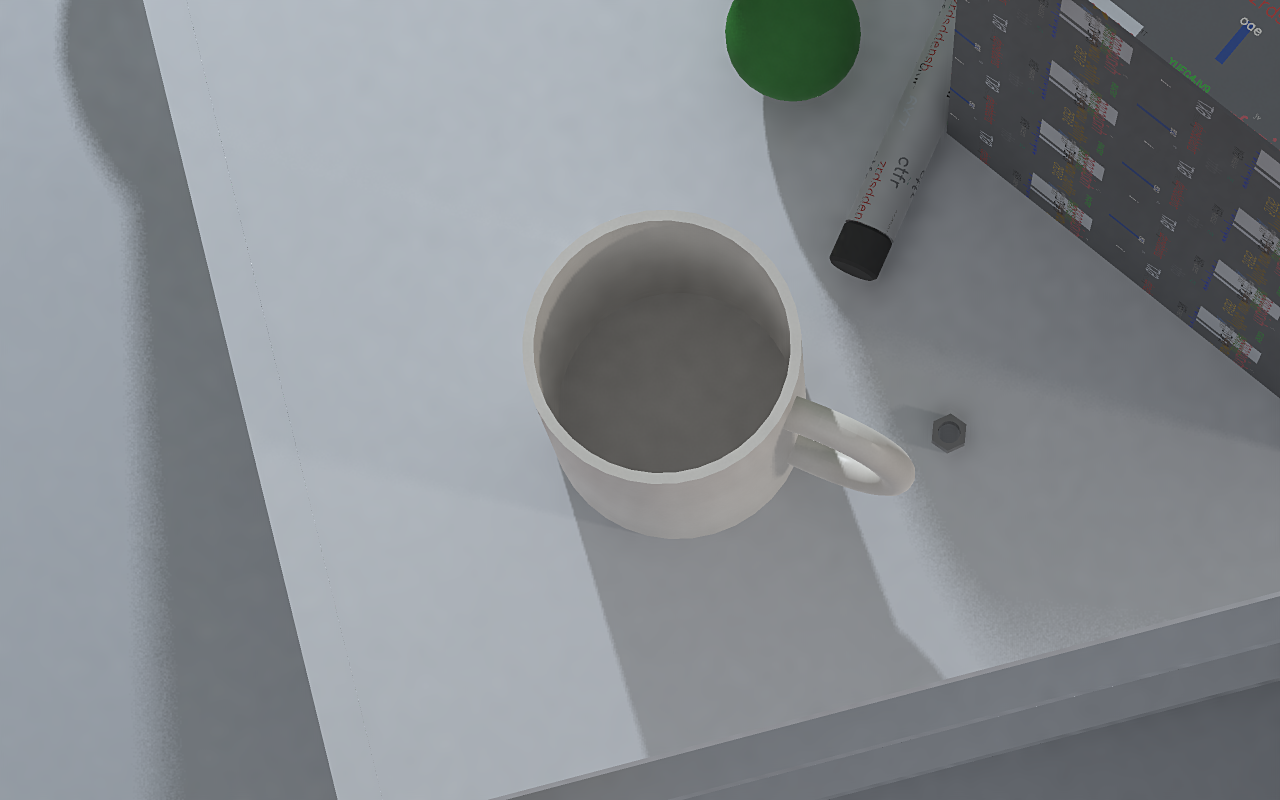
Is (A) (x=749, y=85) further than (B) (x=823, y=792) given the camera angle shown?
No

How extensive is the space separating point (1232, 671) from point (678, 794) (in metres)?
0.241

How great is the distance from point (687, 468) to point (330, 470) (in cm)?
10.5

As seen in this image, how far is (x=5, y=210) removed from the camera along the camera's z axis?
5.056ft

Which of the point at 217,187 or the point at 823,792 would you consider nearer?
the point at 217,187

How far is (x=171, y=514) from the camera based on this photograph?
1.517 m

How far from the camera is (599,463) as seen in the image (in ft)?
3.676

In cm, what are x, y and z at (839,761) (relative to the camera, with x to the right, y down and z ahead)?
(7.1, 12.8, 147.5)

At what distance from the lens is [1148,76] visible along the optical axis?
3.353ft

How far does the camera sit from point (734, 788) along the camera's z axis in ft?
4.840

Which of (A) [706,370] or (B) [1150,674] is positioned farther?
(B) [1150,674]

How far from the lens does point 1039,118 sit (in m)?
1.137

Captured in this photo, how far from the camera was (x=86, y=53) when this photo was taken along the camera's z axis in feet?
5.087

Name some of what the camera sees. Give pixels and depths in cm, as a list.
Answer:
- ball (792, 45): 120.2 cm

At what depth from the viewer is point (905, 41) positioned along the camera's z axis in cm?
123.9

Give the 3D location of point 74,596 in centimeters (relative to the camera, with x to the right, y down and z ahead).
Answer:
(-20.6, 7.1, 151.3)

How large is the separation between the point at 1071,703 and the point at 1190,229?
15.18 inches

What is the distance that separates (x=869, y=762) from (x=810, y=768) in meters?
0.021
